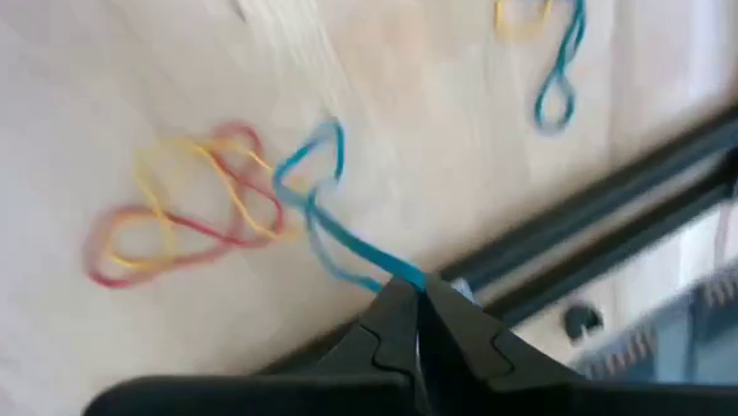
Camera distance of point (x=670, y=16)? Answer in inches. 10.5 inches
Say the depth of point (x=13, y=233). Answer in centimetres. 19.4 centimetres
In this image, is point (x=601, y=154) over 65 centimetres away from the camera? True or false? false
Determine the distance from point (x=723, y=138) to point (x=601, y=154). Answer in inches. 4.1 inches
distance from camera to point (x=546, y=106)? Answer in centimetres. 26.3 centimetres
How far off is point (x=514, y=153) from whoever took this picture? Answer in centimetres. 26.9 centimetres
